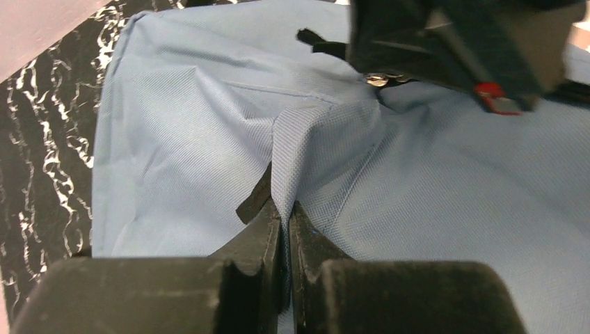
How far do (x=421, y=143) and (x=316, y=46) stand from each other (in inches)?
3.06

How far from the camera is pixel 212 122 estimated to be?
0.17m

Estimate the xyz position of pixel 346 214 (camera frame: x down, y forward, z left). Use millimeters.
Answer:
(22, 147, -28)

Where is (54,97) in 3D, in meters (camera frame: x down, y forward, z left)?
(-0.106, 0.430, 0.340)

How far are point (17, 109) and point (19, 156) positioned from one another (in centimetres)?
8.0

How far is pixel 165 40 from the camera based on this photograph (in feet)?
0.68

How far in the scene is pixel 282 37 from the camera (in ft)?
0.66

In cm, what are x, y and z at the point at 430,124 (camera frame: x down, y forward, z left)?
(-2.4, 15.7, -7.4)

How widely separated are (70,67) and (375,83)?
1.535ft

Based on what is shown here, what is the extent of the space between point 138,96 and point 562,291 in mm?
252

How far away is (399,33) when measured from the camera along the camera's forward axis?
0.395 feet

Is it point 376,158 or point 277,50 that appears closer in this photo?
point 376,158

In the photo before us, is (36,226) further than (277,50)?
Yes

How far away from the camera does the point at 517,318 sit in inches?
1.17

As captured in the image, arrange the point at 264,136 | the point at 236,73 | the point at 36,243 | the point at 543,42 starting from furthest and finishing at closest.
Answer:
the point at 36,243 > the point at 236,73 > the point at 264,136 > the point at 543,42

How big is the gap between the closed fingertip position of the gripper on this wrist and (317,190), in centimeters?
1.9

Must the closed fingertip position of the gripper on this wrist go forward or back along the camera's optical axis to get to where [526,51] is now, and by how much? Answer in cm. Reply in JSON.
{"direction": "back", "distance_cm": 7.6}

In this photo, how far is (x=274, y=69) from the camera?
0.602ft

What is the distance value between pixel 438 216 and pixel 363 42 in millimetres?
92

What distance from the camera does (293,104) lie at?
0.17 meters

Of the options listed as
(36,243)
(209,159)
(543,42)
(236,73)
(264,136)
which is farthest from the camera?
(36,243)

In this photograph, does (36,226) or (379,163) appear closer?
(379,163)

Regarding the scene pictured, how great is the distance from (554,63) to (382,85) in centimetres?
9.0

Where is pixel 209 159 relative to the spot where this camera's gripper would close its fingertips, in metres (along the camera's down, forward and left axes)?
(-0.023, 0.017, 0.042)

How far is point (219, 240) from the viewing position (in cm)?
16.6

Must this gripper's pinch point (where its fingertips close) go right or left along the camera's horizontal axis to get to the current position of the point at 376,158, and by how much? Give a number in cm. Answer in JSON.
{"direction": "right", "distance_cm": 4.7}

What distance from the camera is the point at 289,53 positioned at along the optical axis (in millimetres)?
194
